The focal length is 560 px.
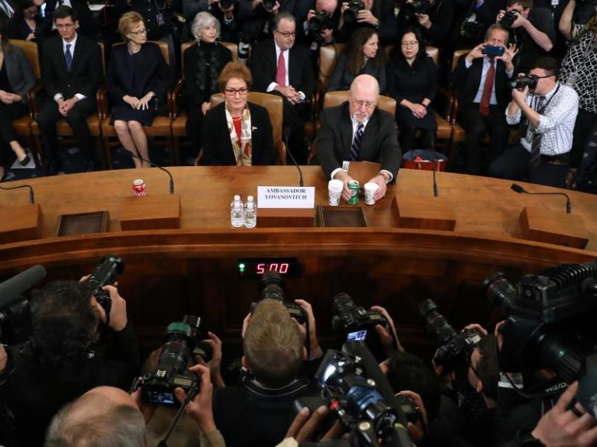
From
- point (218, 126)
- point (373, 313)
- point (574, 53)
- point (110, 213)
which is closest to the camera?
point (373, 313)

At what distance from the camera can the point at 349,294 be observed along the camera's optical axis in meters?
2.65

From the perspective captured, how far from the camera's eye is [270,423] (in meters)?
1.65

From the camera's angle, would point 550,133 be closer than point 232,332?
No

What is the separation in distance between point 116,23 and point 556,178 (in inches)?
156

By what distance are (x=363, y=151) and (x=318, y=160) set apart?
322 millimetres

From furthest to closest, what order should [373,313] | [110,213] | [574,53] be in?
[574,53] → [110,213] → [373,313]

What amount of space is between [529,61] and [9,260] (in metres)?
4.08

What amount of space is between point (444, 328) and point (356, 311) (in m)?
0.34

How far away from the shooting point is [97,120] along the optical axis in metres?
4.22

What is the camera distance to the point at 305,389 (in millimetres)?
1692

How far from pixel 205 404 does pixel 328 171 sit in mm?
1633

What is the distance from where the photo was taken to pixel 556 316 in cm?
160

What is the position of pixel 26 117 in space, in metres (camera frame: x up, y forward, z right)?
(0.82, 4.23, -2.12)

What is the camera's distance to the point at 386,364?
182 centimetres

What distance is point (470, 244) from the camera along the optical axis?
2.48 metres

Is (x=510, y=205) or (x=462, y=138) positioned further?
(x=462, y=138)

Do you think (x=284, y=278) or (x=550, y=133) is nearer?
(x=284, y=278)

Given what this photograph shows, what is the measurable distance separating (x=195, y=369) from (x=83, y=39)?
3.44 m

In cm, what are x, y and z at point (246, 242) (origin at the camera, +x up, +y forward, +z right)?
(-8, 245, -23)

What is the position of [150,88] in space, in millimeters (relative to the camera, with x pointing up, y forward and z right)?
(1062, 4329, -1166)

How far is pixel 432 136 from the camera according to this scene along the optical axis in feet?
14.3

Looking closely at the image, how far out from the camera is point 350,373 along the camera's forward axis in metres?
1.36
